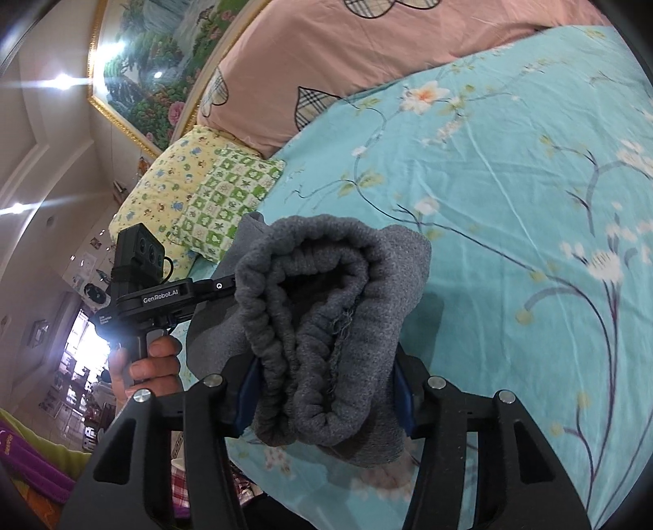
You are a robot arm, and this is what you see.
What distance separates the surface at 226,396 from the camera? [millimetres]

70

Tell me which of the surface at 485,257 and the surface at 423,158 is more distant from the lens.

surface at 423,158

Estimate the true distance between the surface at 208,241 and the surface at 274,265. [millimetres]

614

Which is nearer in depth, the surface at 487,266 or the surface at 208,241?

surface at 487,266

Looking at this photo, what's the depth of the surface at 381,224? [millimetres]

267

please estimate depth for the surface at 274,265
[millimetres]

91

